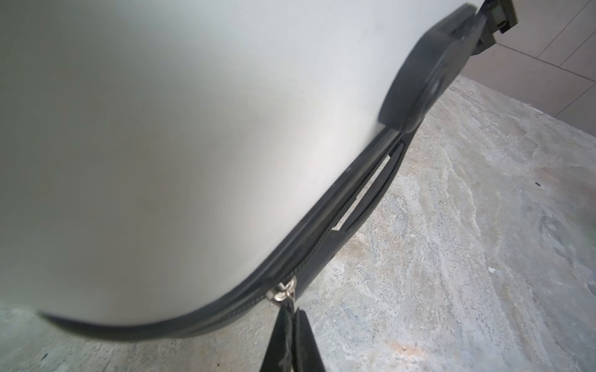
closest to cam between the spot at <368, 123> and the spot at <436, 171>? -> the spot at <368, 123>
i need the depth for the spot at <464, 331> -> 17.9 centimeters
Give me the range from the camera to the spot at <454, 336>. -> 17.6 centimeters
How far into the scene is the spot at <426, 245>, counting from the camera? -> 21.9 centimeters
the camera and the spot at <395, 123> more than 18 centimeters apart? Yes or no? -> no
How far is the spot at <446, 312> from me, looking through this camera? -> 18.6 centimeters
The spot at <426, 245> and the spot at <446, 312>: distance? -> 5.9 centimeters
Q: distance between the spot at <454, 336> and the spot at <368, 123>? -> 20.1 centimeters
